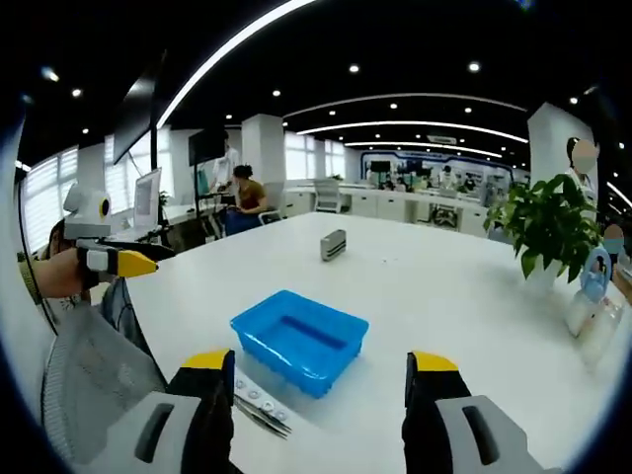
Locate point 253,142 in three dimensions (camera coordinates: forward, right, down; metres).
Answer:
(3.317, -1.201, -1.987)

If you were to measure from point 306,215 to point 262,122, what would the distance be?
3.002 meters

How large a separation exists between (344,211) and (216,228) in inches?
72.76

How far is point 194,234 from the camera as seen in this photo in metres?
2.295

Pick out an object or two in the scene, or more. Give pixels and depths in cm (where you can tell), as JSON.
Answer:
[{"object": "potted plant", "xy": [545, 225]}, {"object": "grey metal block", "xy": [333, 244], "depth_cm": 60.5}, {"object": "blue plastic container", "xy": [298, 338], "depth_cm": 31.0}]

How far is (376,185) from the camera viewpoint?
5.377 m

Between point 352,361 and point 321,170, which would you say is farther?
point 321,170

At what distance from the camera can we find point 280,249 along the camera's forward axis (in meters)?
0.707

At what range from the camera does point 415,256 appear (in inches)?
24.47

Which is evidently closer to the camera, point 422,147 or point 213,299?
point 213,299

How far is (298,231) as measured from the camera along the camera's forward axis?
36.00 inches

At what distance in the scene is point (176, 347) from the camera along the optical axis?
26.6 cm

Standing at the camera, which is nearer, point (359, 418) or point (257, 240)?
point (359, 418)

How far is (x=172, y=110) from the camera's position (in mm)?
1945

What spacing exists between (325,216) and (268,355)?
1033 millimetres

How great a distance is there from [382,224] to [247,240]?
2.152ft

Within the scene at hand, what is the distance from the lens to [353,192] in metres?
2.926

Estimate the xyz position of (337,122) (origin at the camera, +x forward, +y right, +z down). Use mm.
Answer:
(4654, 473, -3319)
